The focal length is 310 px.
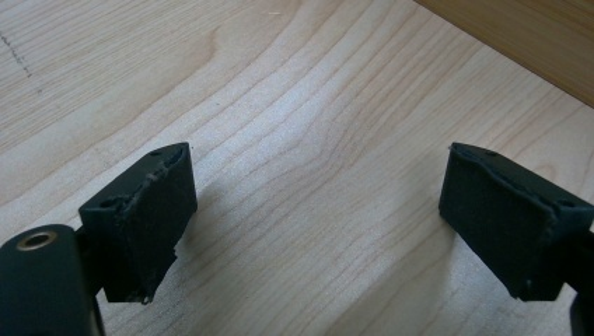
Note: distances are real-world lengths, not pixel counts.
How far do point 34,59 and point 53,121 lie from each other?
35 millimetres

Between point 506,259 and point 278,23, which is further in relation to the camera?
point 278,23

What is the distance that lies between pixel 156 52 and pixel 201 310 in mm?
103

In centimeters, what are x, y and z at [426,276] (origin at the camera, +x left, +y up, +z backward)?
(-3.9, -3.3, -9.1)

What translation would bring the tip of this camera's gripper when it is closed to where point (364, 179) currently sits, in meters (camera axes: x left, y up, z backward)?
(-0.013, -0.002, 0.008)

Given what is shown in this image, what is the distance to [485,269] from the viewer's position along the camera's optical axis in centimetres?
9.2

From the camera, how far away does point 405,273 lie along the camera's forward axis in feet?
0.300

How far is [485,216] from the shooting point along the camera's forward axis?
73 millimetres

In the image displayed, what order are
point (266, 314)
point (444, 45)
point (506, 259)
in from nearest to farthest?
1. point (506, 259)
2. point (266, 314)
3. point (444, 45)

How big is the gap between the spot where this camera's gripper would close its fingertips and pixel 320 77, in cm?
3.9

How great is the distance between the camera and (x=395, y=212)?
0.325 feet

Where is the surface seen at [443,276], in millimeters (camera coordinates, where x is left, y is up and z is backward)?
(-44, -33, -91)

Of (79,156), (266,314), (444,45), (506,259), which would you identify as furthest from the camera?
(444,45)

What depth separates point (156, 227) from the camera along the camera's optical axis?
2.78 inches

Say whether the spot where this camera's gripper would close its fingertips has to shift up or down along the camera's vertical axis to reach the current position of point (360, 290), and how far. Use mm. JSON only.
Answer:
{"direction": "down", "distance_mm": 34}

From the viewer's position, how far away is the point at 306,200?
10.1 cm

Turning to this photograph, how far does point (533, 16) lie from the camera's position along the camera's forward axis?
0.110 m

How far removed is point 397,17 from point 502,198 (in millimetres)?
100

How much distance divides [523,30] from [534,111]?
31 millimetres

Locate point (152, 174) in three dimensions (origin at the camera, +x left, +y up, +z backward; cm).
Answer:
(3.4, -0.1, -7.1)

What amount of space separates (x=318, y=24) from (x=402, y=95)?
0.050 metres

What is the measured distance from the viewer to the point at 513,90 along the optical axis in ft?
0.390

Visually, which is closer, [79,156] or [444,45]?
[79,156]

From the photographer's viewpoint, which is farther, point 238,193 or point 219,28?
point 219,28

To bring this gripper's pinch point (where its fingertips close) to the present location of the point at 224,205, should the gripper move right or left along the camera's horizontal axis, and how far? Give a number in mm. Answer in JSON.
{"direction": "left", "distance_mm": 34}

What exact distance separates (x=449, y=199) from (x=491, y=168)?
19 millimetres

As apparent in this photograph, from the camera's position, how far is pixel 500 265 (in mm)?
69
